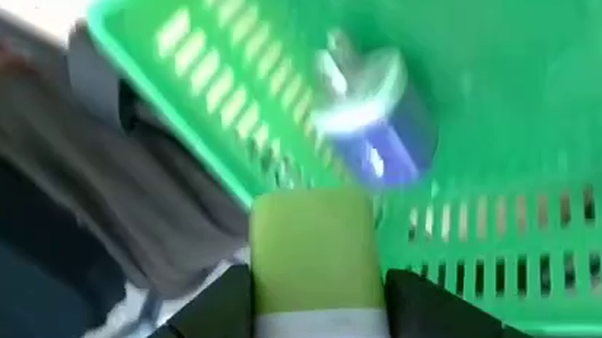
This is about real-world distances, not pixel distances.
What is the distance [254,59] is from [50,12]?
0.11 meters

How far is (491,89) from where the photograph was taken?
0.532 feet

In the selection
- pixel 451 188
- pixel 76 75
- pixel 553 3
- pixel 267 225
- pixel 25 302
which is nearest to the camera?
pixel 267 225

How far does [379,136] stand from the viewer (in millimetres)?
154

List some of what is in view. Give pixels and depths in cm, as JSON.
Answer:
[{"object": "green tray", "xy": [502, 128], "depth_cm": 17.1}]

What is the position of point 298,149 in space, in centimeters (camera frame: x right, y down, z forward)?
(-0.1, -0.6, 15.9)

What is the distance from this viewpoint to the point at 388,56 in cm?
16.0

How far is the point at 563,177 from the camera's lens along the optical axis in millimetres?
167

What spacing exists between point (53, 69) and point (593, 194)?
0.23 m

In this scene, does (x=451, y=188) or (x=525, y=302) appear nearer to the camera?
(x=525, y=302)

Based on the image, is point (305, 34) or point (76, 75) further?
point (76, 75)

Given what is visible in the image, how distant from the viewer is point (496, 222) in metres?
0.17

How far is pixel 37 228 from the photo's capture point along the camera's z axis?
405 millimetres

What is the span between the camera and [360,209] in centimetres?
10.4

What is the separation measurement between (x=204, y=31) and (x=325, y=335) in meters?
0.09

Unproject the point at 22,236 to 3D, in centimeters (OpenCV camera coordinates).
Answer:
(-24.6, 5.9, 39.7)

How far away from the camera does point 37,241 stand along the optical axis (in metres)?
0.40

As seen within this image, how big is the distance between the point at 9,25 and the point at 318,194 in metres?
0.18
